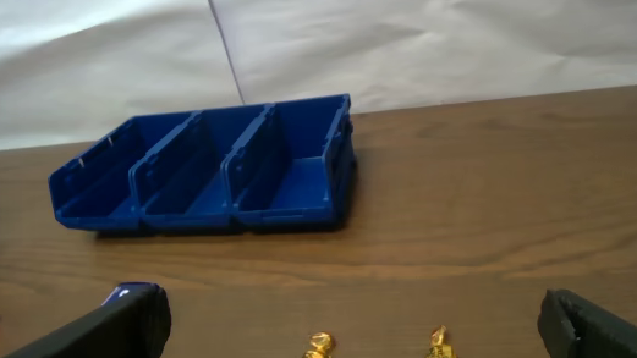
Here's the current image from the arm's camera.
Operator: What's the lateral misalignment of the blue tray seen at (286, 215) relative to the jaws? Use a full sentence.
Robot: The sideways correction needed to align the end effector with the blue tray seen at (286, 215) is 7.0 centimetres left.
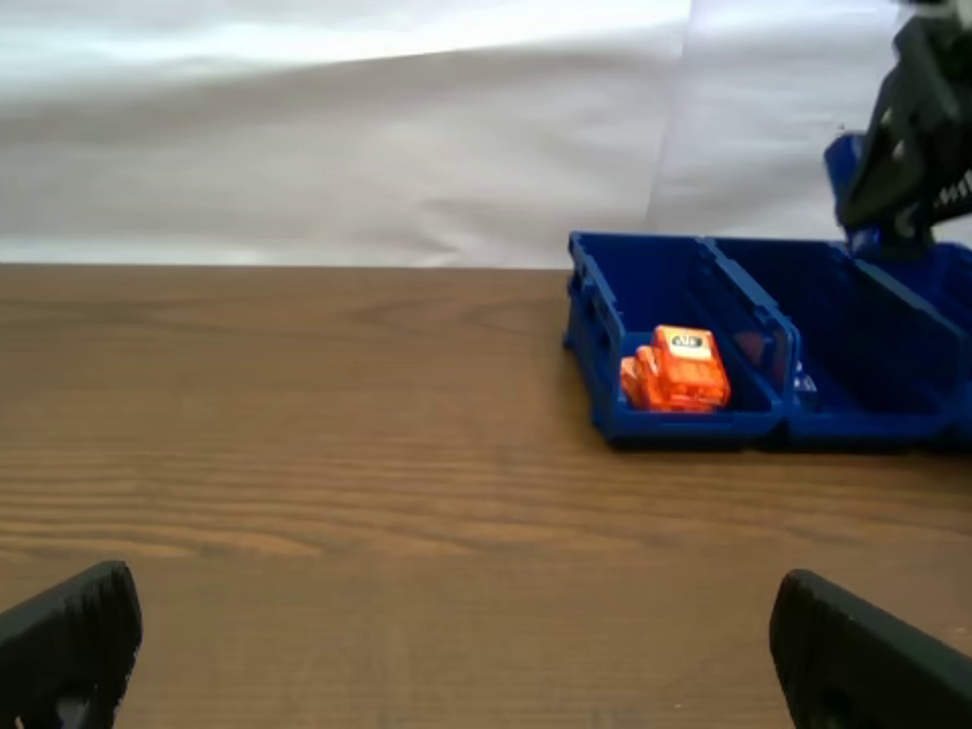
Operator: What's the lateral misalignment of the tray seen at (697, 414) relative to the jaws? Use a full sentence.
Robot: The sideways correction needed to align the end effector with the tray seen at (697, 414) is 12.9 centimetres right.
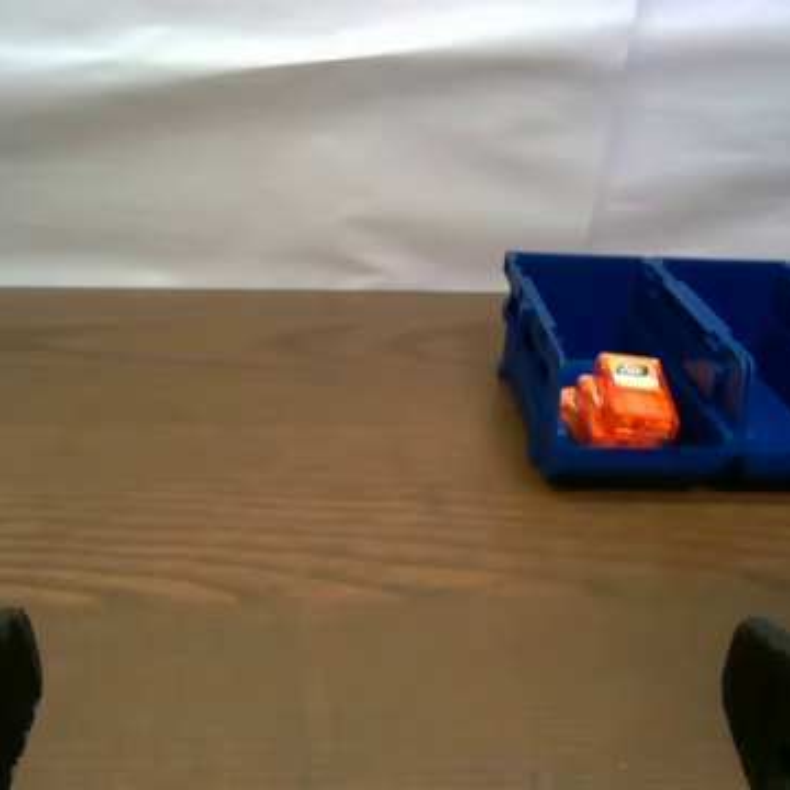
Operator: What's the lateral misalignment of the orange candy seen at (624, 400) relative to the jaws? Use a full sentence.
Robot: The sideways correction needed to align the end effector with the orange candy seen at (624, 400) is 12.4 centimetres right.
